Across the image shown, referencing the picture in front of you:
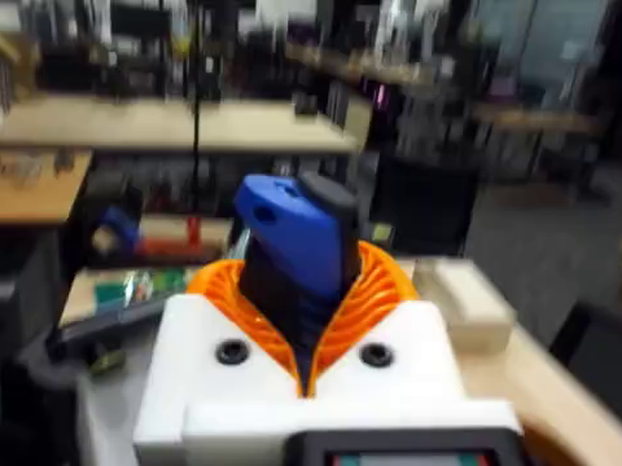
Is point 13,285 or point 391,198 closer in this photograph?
point 13,285

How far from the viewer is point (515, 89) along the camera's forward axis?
4190 mm

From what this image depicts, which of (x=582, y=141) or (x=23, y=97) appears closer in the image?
(x=23, y=97)

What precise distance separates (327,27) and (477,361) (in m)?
4.939

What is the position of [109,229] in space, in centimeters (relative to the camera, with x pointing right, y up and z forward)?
(-50.3, 0.8, 116.4)

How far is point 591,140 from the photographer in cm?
416.5

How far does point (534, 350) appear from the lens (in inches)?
33.67

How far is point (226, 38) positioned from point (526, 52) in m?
2.990

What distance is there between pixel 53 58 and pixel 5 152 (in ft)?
4.668

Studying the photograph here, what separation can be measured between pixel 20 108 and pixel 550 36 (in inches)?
179.87

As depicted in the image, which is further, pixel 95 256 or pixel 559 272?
pixel 559 272

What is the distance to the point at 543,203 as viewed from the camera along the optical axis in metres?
4.104

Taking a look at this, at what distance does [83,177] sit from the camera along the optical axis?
1586 millimetres

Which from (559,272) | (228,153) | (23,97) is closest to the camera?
(228,153)

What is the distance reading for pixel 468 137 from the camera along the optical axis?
4191 mm

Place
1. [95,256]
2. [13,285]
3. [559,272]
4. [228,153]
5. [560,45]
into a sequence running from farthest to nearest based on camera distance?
1. [560,45]
2. [559,272]
3. [228,153]
4. [13,285]
5. [95,256]

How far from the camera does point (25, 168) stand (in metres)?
1.584

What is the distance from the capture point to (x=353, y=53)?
15.775ft

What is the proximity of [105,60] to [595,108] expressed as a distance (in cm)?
429.6

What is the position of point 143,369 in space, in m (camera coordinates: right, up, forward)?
(-0.099, -0.081, 0.277)

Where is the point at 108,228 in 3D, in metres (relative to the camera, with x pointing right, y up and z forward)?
(-0.508, 0.011, 1.166)

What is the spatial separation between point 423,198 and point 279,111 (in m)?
1.384

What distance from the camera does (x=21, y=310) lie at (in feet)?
4.317
